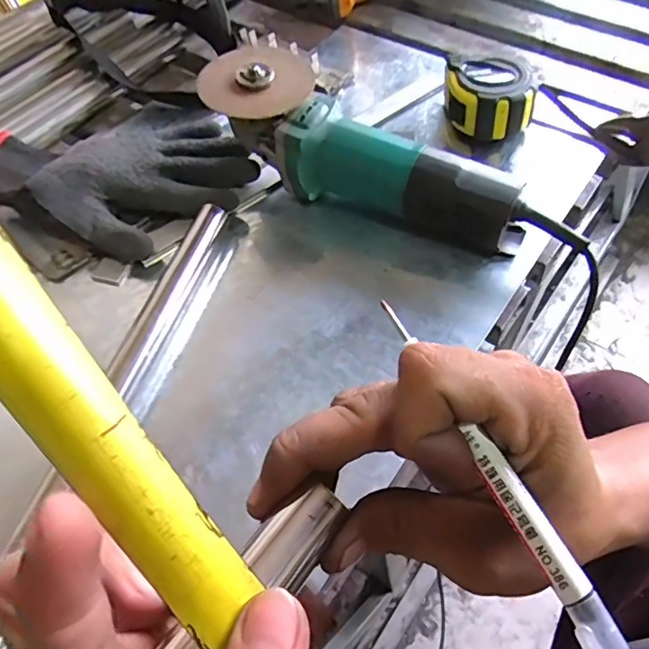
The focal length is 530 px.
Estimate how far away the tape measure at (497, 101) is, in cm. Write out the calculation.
Edge pixels: (444, 92), (537, 92)
Actual span ≈ 8.8 cm
Span in the image = 537 - 444 = 93 px
Depth = focal length * actual span / span in the image = 530 * 8.8 / 93 = 50.2 cm
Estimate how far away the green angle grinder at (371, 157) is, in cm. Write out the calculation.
Edge pixels: (200, 72), (502, 250)
Actual span ≈ 29.0 cm
Span in the image = sqrt((502 - 200)^2 + (250 - 72)^2) = 351 px
Depth = focal length * actual span / span in the image = 530 * 29.0 / 351 = 43.8 cm
